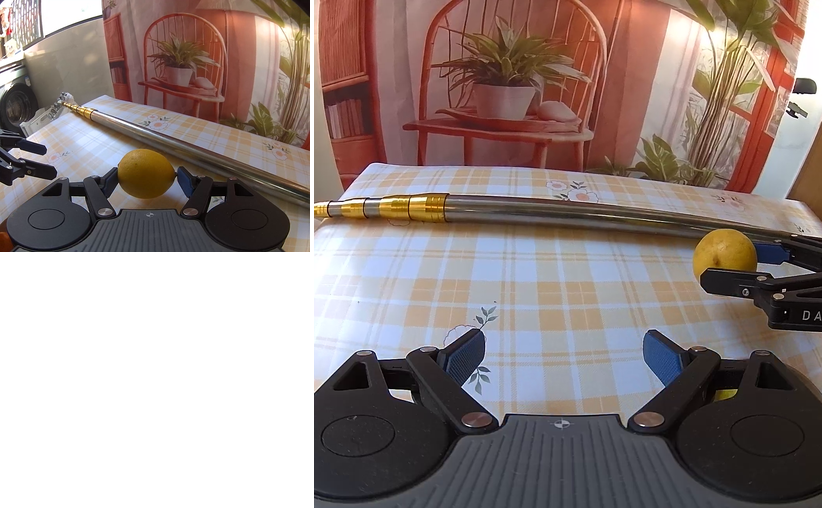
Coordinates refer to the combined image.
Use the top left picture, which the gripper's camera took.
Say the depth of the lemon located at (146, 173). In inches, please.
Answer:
4.6
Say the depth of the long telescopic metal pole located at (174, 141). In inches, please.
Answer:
8.5
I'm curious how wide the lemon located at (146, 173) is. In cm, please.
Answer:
5.0
